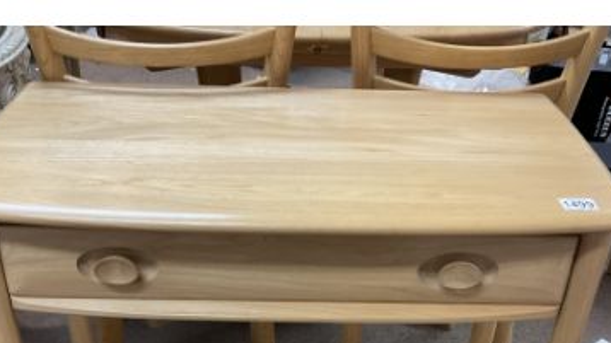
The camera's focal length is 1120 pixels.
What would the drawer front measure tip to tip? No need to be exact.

My estimate is 0.7 m.

